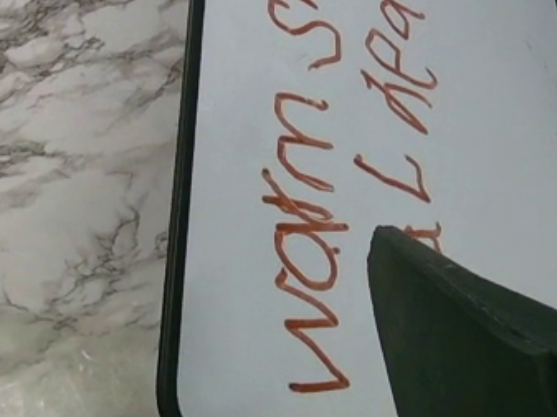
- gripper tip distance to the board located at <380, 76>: 204 millimetres
